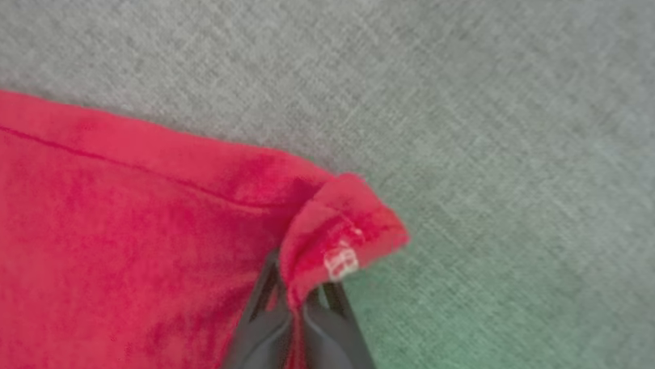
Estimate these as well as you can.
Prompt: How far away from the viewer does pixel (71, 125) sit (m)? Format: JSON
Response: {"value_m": 0.107}

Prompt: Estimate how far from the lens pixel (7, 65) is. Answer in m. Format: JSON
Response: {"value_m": 0.106}

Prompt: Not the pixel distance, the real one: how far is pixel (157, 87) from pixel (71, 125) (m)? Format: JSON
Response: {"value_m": 0.027}

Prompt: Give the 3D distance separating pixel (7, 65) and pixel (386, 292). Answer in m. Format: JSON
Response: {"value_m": 0.128}

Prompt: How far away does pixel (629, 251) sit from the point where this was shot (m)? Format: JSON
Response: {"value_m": 0.127}

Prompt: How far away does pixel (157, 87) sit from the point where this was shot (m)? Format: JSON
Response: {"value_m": 0.111}

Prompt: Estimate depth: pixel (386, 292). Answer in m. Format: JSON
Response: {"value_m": 0.117}

